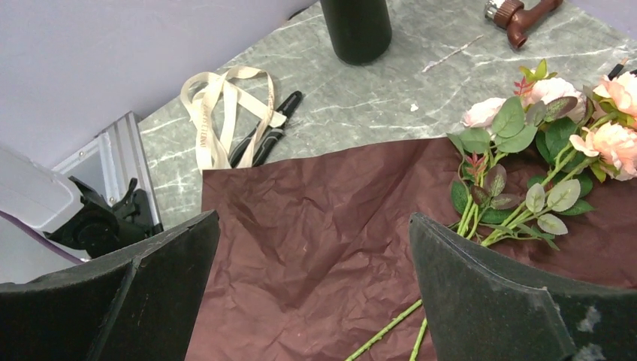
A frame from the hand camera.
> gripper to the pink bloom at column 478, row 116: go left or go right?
Right!
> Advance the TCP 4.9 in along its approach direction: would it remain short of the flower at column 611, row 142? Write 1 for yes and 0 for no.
1
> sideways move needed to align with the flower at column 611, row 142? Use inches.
From here, 11.5 in to the right.
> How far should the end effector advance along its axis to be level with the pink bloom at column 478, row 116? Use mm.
Something like 223 mm.
